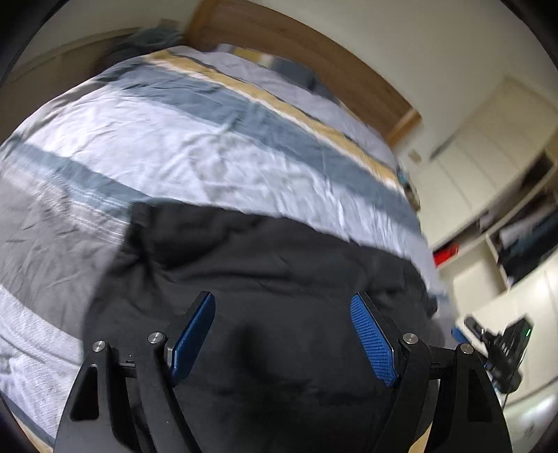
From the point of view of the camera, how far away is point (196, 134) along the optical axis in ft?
1.481

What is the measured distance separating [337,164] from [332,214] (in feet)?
1.100

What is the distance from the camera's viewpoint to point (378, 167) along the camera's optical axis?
1.143 metres

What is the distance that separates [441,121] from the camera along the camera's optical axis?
1.307 metres

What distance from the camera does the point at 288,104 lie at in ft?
3.156

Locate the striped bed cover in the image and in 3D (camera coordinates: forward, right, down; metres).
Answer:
(167,139), at (0.393, -0.255, -0.215)

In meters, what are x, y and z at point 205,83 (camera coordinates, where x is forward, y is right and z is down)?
(0.645, -0.304, -0.602)

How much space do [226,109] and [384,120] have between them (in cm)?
133.2

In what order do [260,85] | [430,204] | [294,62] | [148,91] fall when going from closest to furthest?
[148,91] → [260,85] → [294,62] → [430,204]

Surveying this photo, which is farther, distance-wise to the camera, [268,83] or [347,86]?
[347,86]

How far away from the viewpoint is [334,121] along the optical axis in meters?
1.079

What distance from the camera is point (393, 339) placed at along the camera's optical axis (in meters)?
0.072

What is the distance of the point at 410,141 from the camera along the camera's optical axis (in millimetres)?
1530

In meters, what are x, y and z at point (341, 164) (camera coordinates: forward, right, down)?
(0.828, 0.243, -0.299)

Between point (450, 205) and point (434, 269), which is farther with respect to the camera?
point (450, 205)

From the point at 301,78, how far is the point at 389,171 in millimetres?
810

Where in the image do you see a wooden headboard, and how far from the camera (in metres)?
(314, 59), 1.044 metres

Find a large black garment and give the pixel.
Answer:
(265,265)

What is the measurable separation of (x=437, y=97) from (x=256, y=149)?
1729 millimetres

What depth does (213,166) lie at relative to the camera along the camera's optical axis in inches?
16.69
